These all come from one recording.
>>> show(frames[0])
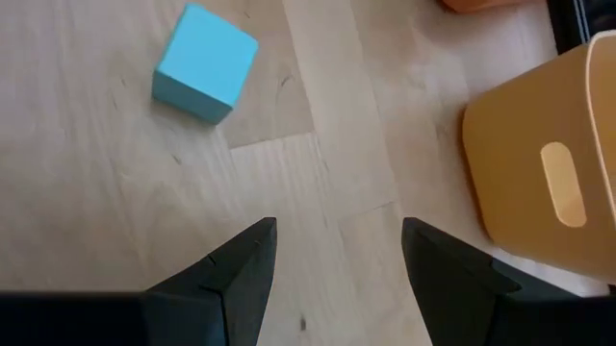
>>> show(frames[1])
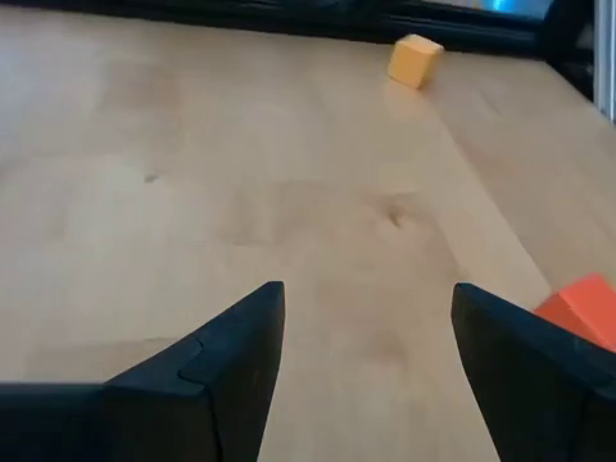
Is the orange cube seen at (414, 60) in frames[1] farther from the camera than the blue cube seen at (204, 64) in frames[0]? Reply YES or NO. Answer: YES
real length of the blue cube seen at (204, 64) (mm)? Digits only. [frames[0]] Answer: 40
